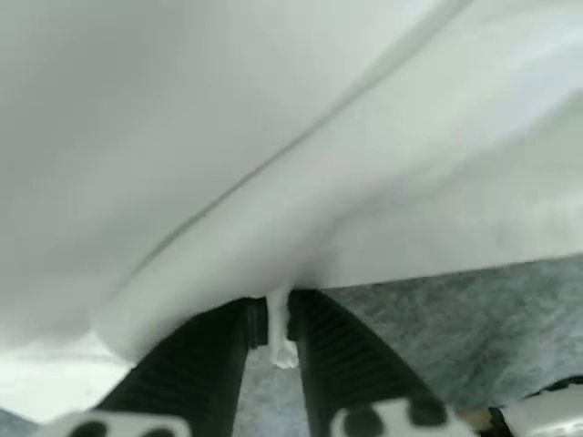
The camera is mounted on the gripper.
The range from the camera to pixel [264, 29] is 8 cm.
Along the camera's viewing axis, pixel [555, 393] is 19 cm out.
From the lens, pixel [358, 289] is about 15 cm away.
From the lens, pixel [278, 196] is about 13 cm away.
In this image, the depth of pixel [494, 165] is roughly 13 cm.
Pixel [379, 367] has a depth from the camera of 11 cm.
